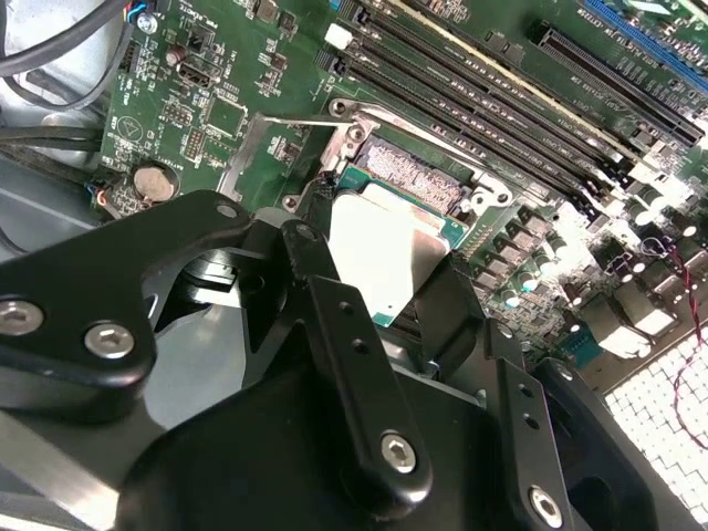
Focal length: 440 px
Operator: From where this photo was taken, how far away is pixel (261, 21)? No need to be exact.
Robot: Pixel (261, 21) sits about 18 cm away.
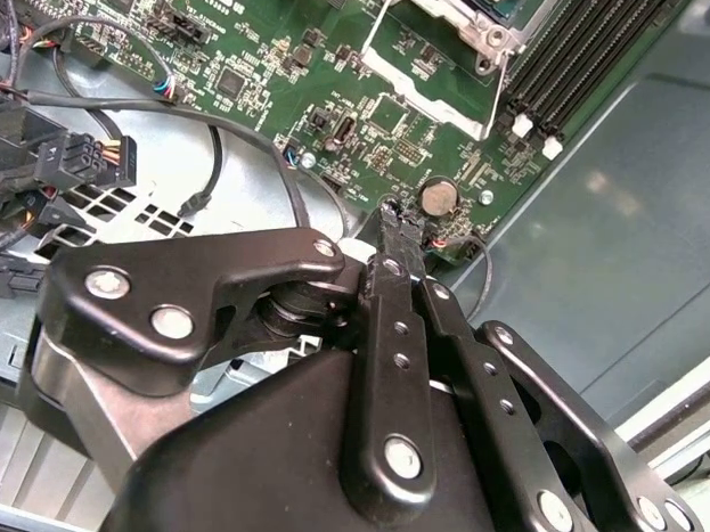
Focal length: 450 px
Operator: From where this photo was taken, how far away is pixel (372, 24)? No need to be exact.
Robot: Pixel (372, 24) sits about 21 cm away.
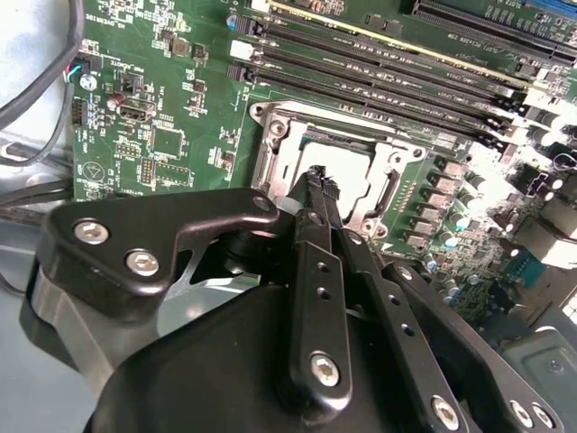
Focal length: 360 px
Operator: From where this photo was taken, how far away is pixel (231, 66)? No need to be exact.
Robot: Pixel (231, 66) sits about 18 cm away.
